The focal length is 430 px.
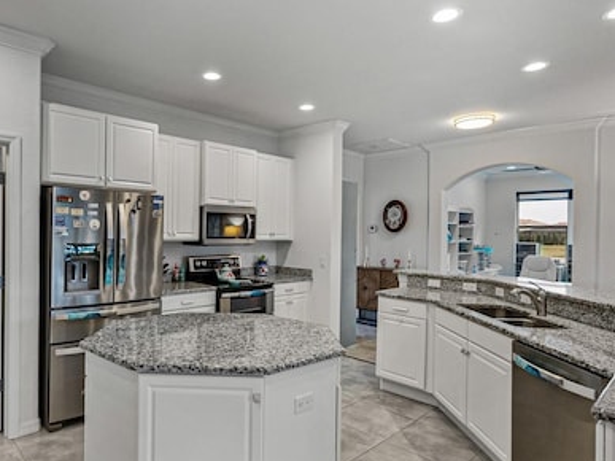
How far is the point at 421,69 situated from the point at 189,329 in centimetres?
289

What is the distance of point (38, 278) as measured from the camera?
2.82 meters

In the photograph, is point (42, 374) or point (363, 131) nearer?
point (42, 374)

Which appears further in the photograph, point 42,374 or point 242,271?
point 242,271

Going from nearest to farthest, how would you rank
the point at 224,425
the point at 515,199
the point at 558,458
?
the point at 224,425 → the point at 558,458 → the point at 515,199

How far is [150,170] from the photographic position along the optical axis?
3661 mm

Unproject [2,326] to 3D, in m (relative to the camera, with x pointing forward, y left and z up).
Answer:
(2.67, 2.15, -0.68)

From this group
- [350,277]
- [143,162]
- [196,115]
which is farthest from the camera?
[350,277]

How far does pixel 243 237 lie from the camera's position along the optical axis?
16.0 ft

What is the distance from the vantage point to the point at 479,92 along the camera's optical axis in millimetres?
4503

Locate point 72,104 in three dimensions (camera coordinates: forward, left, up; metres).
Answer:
(3.74, 2.21, 1.18)

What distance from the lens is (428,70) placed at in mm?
3835

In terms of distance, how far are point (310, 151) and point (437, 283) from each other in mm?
2238

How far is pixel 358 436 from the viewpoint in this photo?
3.17 m

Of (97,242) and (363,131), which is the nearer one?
(97,242)

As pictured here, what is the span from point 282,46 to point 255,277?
2717 millimetres

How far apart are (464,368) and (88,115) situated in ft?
11.3

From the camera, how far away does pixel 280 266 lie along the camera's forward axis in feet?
18.6

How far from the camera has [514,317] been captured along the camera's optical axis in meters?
3.44

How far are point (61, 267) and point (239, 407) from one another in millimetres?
2001

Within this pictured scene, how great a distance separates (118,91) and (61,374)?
268cm

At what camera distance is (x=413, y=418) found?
3.57 meters

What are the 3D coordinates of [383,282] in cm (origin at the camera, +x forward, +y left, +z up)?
(744, -120, -89)
